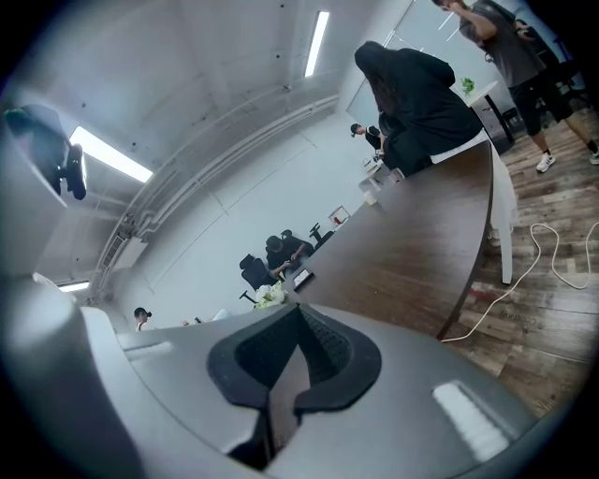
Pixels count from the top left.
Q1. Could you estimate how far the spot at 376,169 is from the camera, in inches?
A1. Around 102.9in

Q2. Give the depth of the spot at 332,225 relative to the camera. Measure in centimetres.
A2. Around 291.8cm

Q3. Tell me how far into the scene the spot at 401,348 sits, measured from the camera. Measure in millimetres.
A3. Around 114mm

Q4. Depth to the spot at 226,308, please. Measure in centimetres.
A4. Around 249.9cm

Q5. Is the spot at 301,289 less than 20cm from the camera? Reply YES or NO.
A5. NO

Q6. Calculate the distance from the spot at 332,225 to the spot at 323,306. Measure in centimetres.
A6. Around 266.2cm

